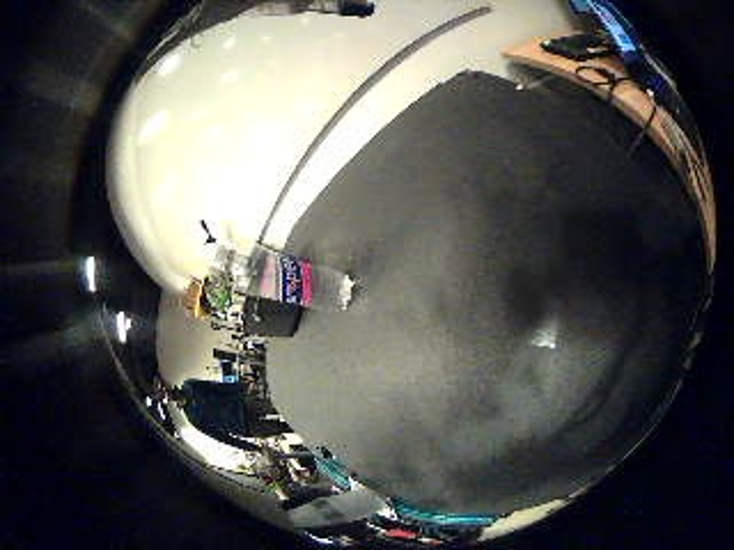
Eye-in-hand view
Give me the depth of point column 494, row 207.
Answer:
approximately 19 centimeters
Along the viewing direction, how far away is point column 526, row 101?
Answer:
approximately 20 centimeters
How far off is point column 425, row 363 from whoever took this picture?
Answer:
approximately 16 centimeters
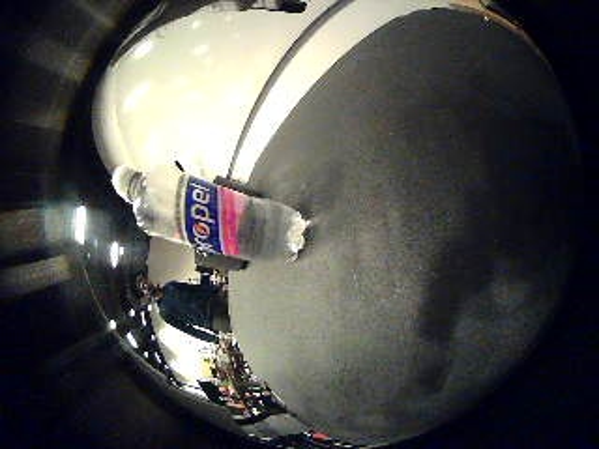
Give me the depth of point column 397, row 274.
Answer:
approximately 8 centimeters
Along the viewing direction, how far away is point column 304, row 244?
Answer:
approximately 17 centimeters
How far off is point column 422, row 113 from whoever took this picture?
Answer:
approximately 10 centimeters
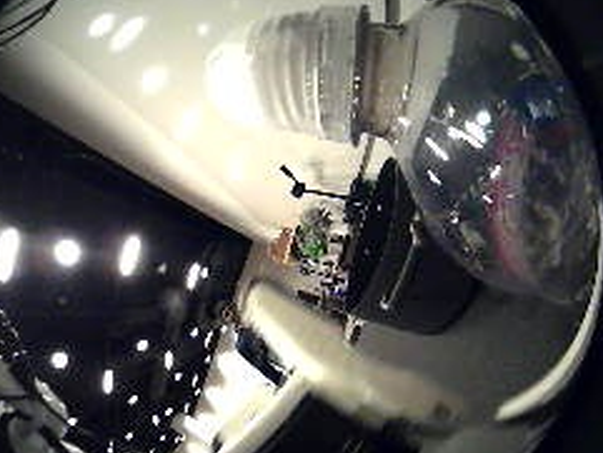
Give me the depth of point column 429, row 276.
Answer:
approximately 18 centimeters
Along the viewing direction, how far away is point column 108, row 304?
Answer:
approximately 197 centimeters
How far off is point column 278, row 203 from whoever took this picture?
Answer:
approximately 191 centimeters
